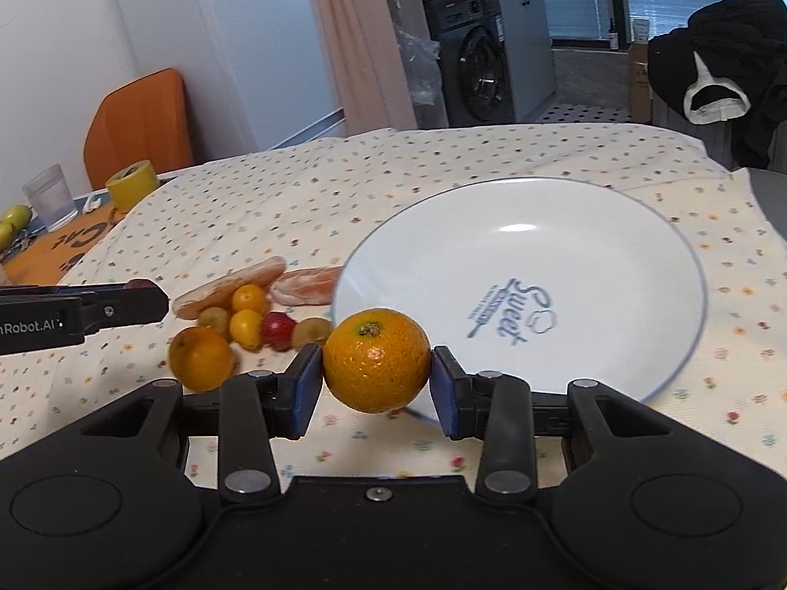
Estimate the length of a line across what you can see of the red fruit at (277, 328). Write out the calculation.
Real size: about 2.3 cm
Opposite edges: (273, 347), (281, 312)
Size in pixels = sqrt((281 - 273)^2 + (347 - 312)^2) = 36 px
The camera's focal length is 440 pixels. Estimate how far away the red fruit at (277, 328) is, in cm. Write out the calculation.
Depth = focal length * real size / size in pixels = 440 * 2.3 / 36 = 28.1 cm
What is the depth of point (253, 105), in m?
1.05
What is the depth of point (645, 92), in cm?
190.8
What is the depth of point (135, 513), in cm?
4.4
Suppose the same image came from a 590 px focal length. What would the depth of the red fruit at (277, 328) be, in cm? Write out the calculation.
Depth = focal length * real size / size in pixels = 590 * 2.3 / 36 = 37.7 cm
